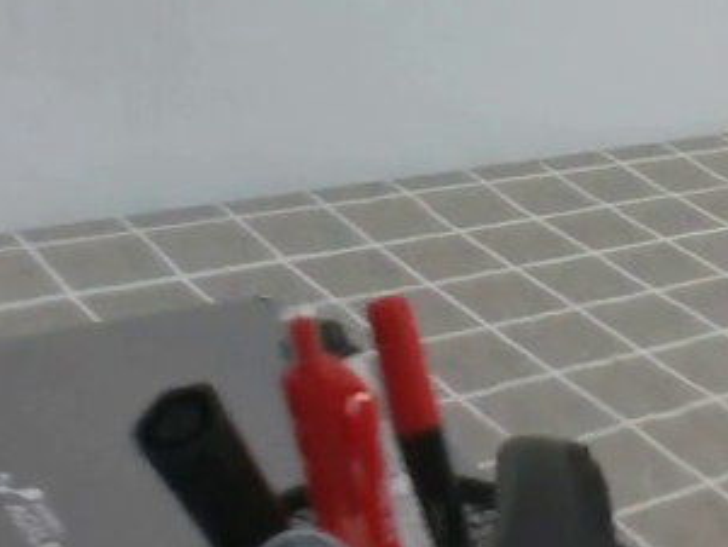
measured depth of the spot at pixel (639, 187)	0.739 m
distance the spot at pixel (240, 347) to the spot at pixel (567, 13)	0.283 m
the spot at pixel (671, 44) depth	0.774 m
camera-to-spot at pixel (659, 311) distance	0.613 m
